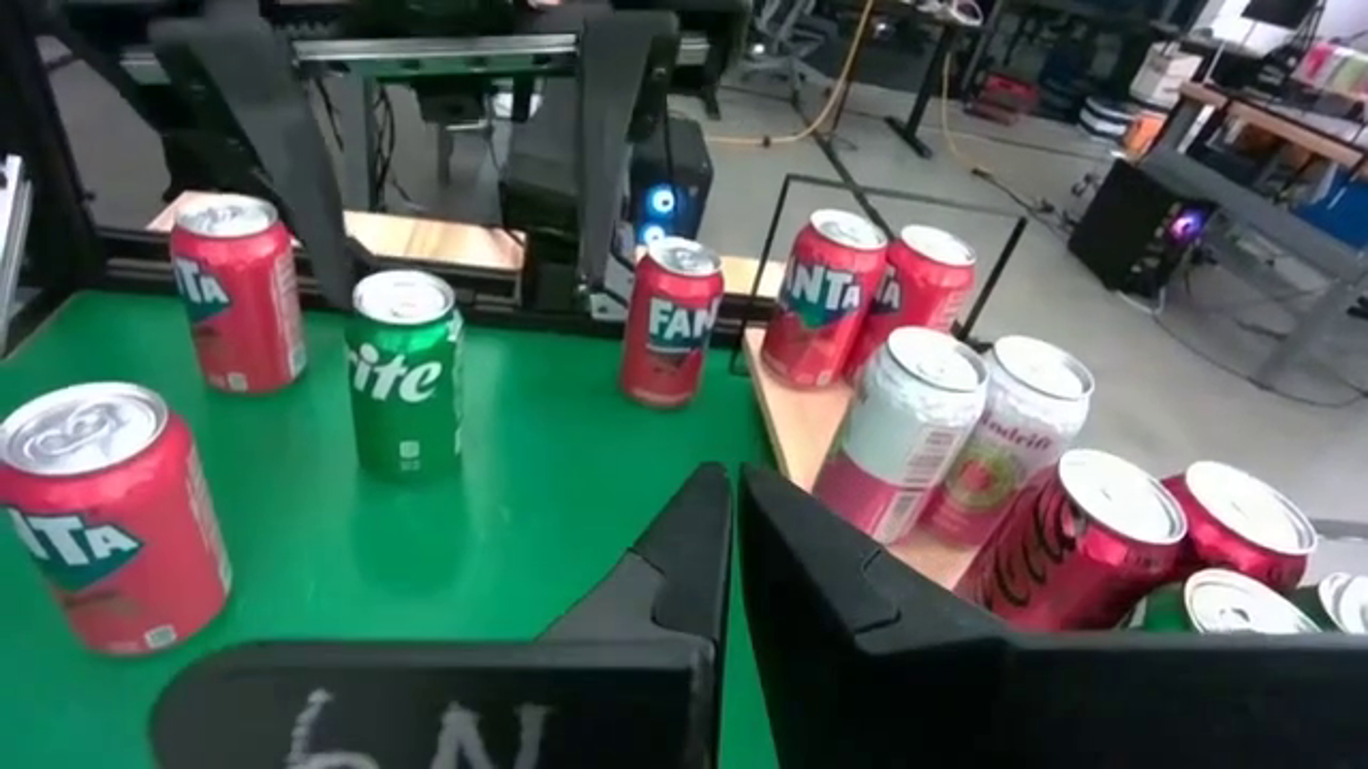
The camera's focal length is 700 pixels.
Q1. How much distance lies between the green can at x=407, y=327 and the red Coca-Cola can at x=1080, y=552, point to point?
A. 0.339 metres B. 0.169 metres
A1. A

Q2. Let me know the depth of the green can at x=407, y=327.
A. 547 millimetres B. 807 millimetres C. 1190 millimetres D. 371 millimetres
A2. D

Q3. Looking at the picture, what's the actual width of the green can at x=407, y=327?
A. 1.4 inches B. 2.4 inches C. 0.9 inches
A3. B

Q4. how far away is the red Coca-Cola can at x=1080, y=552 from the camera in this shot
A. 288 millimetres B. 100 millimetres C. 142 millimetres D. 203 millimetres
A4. A

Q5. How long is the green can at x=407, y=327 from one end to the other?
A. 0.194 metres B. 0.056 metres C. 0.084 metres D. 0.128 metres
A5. D

